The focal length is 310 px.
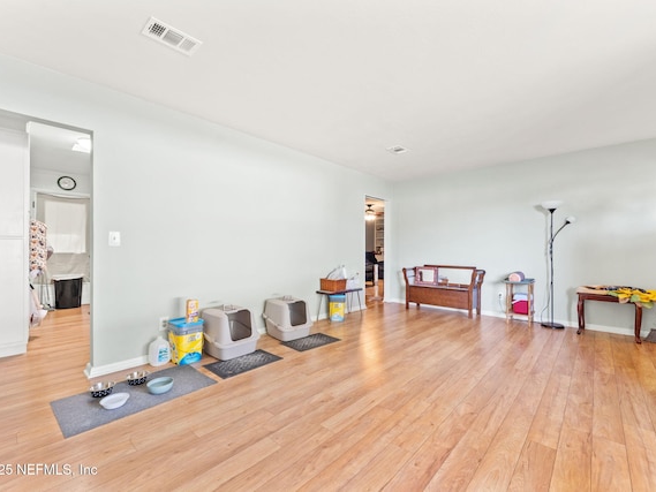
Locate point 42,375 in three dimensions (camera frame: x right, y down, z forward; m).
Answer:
(-2.38, 1.08, 2.67)

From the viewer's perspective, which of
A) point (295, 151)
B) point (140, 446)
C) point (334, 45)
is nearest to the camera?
point (140, 446)

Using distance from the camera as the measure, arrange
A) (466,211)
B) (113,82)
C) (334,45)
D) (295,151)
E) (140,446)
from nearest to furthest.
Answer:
(140,446) → (334,45) → (113,82) → (295,151) → (466,211)

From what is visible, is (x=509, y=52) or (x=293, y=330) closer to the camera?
(x=509, y=52)

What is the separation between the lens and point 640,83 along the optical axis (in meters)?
2.42

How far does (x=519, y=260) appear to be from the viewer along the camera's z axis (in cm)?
463

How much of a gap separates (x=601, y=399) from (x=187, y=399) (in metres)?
2.96

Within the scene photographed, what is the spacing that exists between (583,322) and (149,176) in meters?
5.41

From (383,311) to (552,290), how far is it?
2.50 m

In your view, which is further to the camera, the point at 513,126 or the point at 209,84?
the point at 513,126

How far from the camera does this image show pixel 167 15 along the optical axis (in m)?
1.84

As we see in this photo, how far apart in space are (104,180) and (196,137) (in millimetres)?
970

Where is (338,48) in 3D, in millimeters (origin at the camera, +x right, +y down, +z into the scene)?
(75, -1339, 2095)

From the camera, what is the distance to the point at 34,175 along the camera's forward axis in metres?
5.22

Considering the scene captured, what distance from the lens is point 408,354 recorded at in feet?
10.2

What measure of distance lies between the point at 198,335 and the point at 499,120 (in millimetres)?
3738

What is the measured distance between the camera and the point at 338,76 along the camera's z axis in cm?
244

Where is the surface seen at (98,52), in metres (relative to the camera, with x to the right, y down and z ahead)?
(-1.59, -1.35, 2.21)

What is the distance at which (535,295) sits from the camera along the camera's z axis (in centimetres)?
447

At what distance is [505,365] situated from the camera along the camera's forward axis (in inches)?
109

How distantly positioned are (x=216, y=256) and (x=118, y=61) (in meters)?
1.89

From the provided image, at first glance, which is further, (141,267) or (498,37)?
(141,267)

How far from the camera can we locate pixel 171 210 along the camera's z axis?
3.12m
